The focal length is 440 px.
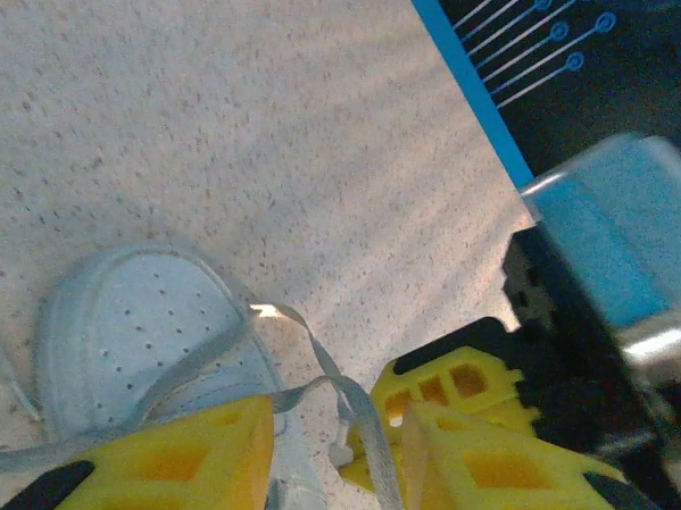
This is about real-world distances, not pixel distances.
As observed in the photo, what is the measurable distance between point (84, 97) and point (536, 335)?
23.8 cm

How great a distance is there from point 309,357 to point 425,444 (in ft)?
0.667

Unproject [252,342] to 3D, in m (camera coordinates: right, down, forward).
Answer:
(-0.036, 0.036, 0.183)

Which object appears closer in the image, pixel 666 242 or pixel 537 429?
pixel 666 242

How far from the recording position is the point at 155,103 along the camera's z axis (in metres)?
0.251

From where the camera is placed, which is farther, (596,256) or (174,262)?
(174,262)

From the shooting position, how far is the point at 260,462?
8.0 centimetres

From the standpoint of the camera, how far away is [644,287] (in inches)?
2.96

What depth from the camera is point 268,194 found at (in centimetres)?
28.4

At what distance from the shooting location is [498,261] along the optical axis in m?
0.441

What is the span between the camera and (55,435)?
16.3 centimetres

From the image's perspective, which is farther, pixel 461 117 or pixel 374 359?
pixel 461 117

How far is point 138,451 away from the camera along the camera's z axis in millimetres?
67

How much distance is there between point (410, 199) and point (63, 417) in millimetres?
295

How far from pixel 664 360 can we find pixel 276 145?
0.861 ft

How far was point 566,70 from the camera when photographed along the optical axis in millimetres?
497

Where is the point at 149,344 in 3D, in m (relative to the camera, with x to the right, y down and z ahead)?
(-0.069, 0.032, 0.157)
